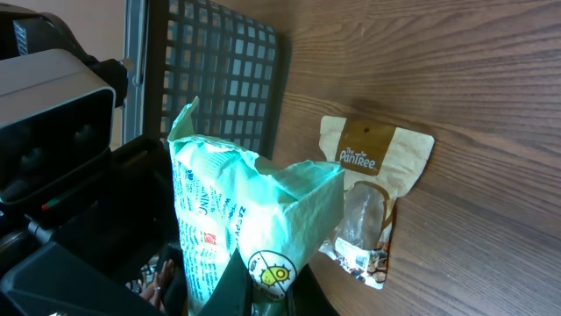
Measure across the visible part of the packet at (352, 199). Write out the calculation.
Real size ≈ 20.4 cm
Edge pixels: (332, 258), (380, 124)
Apparent size = √((380 − 332)² + (258 − 124)²) = 142 px
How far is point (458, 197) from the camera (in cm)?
30.8
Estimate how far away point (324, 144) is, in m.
0.414
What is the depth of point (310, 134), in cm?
51.8
